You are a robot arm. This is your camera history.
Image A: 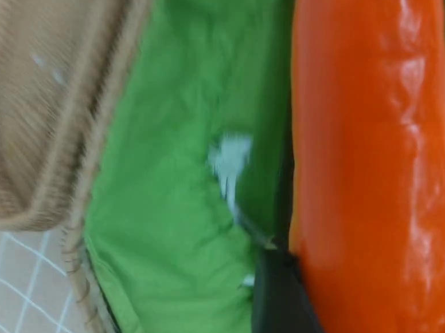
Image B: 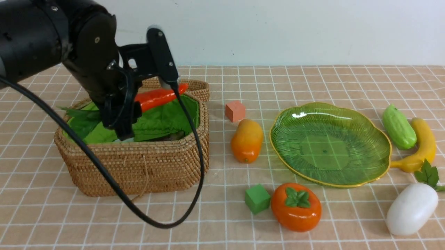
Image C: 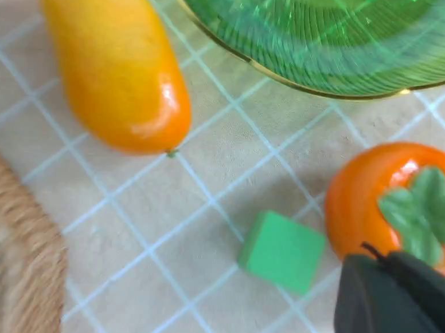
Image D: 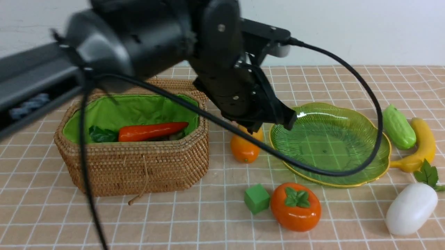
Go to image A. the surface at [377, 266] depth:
9.5 centimeters
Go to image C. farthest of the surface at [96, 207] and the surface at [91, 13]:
the surface at [96, 207]
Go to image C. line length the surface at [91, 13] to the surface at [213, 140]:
11.0 centimeters
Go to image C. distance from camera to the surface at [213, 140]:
32.9 centimeters
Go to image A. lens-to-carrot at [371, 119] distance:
9.7 centimeters
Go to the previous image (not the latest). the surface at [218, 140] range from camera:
32.9 centimeters
